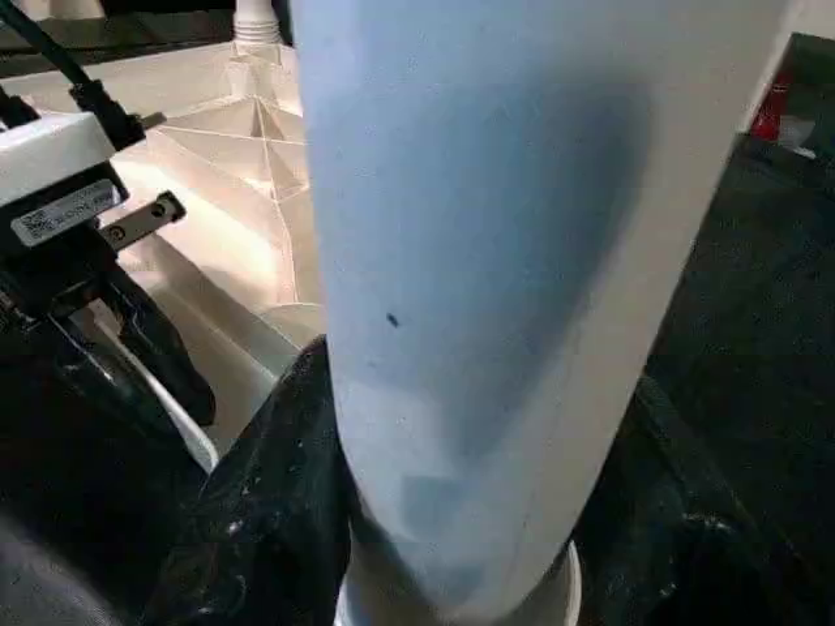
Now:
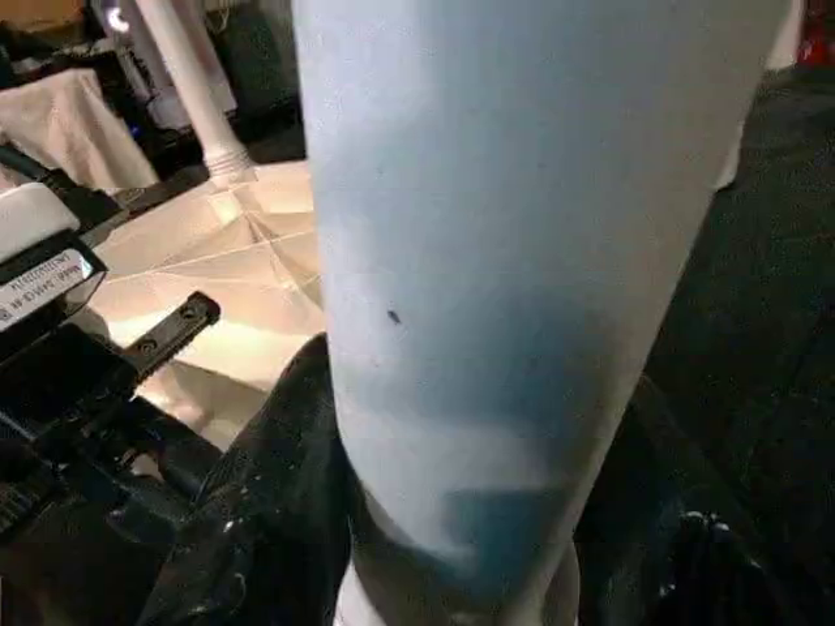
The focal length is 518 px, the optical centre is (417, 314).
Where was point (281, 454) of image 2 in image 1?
on the gripper
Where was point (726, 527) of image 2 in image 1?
on the gripper
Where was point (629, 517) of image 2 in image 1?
on the gripper
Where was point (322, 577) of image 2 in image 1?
on the gripper
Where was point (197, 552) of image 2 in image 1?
on the gripper
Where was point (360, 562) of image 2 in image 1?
on the gripper
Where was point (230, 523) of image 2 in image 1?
on the gripper
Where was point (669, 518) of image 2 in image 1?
on the gripper
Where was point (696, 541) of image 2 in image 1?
on the gripper
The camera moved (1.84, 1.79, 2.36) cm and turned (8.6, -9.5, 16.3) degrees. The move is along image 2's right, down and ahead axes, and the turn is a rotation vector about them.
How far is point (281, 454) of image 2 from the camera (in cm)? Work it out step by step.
In image 1: it moves with the camera, so can't triangulate
Estimated depth: about 6.7 cm
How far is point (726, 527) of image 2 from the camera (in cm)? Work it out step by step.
In image 1: it moves with the camera, so can't triangulate
Estimated depth: about 5.9 cm
